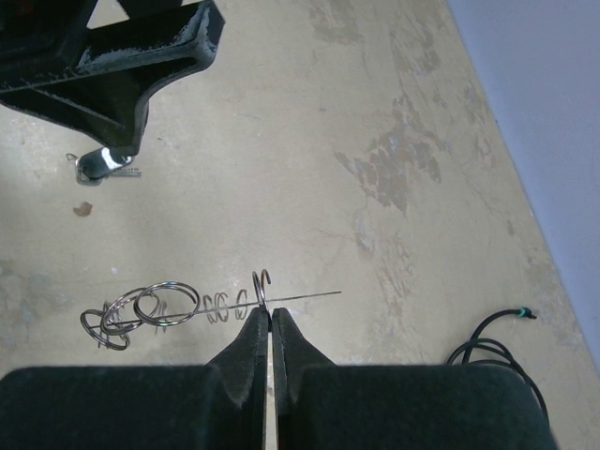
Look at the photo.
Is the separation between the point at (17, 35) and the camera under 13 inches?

Yes.

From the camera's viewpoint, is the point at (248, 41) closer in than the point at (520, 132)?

Yes.

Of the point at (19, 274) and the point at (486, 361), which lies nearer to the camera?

point at (19, 274)

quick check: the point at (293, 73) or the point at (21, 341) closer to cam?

point at (21, 341)

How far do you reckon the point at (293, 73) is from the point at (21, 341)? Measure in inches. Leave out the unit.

14.7

